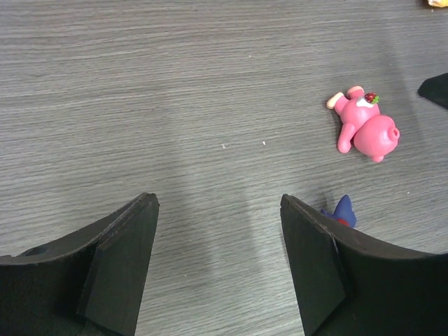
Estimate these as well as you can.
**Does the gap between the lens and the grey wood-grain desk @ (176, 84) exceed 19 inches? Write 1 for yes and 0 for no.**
0

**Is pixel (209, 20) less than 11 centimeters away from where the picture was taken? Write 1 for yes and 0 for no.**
0

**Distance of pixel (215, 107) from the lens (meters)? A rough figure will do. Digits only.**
0.22

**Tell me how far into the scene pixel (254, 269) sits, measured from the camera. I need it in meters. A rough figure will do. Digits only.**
0.21

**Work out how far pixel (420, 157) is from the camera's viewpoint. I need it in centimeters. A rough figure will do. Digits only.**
26

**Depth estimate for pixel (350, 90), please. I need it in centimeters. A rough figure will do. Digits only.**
24

